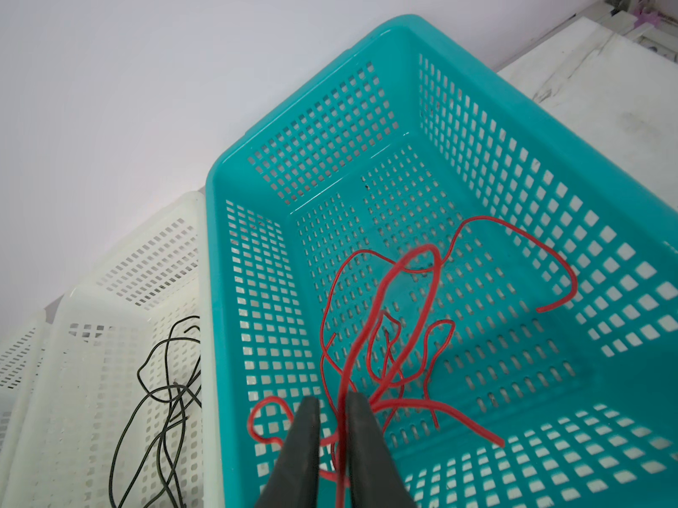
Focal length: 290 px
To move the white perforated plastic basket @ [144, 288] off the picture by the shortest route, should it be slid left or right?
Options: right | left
left
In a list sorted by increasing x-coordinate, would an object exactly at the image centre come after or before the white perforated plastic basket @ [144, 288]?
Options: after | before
after
